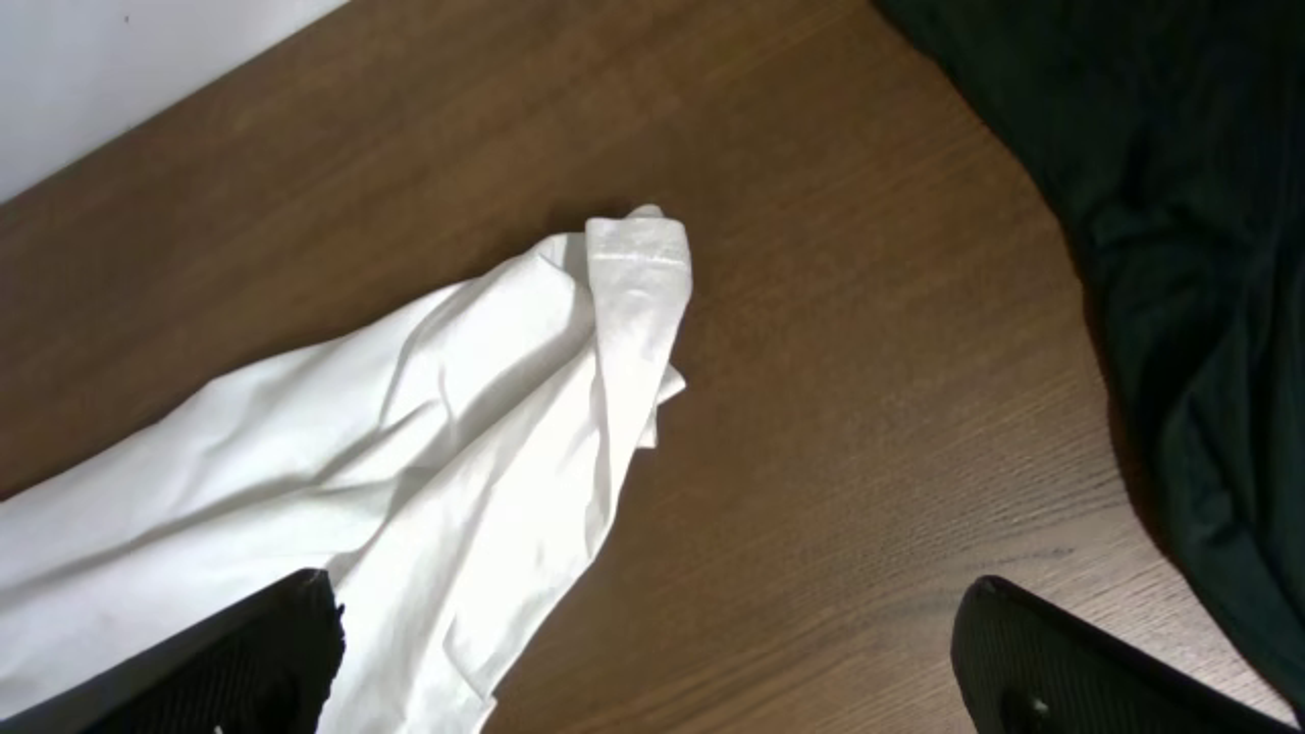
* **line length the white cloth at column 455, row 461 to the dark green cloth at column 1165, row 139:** 0.355 meters
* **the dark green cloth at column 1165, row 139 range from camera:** 0.297 meters
